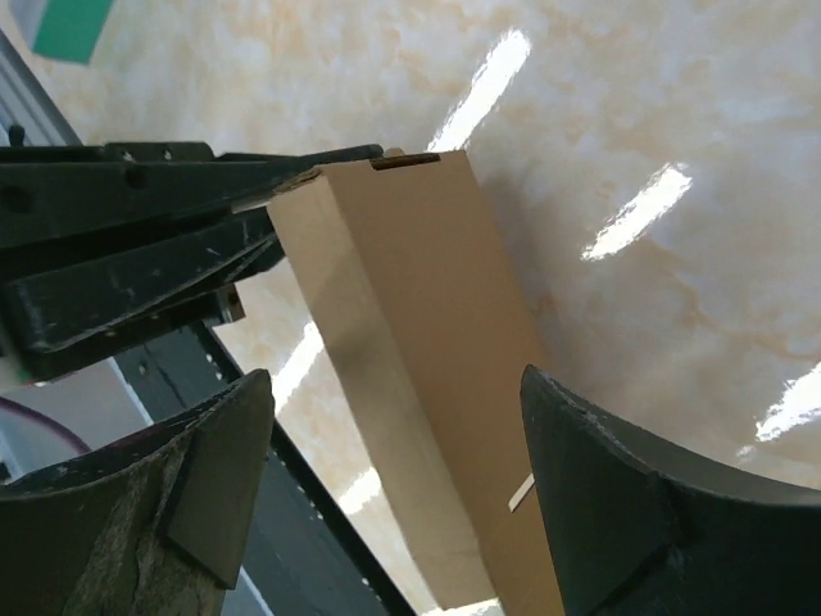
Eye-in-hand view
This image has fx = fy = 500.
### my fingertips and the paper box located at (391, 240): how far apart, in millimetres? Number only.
45

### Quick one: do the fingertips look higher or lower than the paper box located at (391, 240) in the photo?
lower

